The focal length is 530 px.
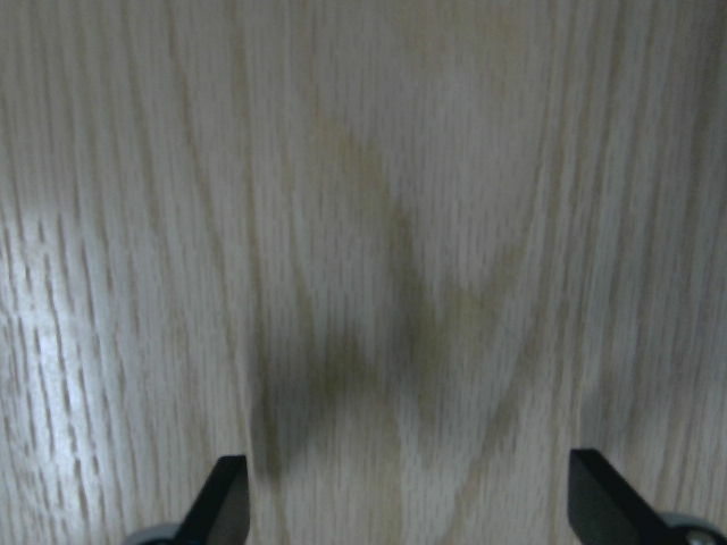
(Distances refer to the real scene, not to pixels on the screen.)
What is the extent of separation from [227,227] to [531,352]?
0.339ft

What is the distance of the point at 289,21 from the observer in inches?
5.88

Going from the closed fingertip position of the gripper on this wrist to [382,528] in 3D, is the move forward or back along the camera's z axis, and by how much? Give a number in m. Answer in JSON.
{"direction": "forward", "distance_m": 0.019}

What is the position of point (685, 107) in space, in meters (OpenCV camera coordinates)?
(0.097, -0.051, 0.159)

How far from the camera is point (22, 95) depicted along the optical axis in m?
0.15

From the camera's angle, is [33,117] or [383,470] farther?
[383,470]

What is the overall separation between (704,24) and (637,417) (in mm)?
124

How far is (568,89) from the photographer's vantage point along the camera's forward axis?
0.16 meters

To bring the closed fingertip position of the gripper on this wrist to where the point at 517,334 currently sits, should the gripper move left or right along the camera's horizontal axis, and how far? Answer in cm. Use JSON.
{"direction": "right", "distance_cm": 3.7}

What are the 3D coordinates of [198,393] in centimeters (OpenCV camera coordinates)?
(-5.3, 3.8, 16.7)

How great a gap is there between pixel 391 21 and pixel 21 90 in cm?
10.7

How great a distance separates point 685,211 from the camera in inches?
6.48

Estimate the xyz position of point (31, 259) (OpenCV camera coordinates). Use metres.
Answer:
(-0.100, -0.004, 0.157)

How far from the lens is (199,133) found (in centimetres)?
15.3

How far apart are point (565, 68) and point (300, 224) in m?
0.09

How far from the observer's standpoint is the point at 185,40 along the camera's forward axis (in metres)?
0.15

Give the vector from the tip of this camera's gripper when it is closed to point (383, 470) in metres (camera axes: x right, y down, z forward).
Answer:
(-0.006, 0.008, 0.015)

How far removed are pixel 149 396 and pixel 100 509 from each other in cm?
4.3

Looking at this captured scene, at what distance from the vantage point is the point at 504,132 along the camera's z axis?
0.16 meters

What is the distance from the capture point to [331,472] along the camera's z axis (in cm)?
17.4

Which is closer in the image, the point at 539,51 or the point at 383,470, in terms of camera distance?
the point at 539,51

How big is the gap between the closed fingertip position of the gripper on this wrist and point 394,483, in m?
0.02

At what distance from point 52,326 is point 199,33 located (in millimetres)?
98

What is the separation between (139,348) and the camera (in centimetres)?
16.4
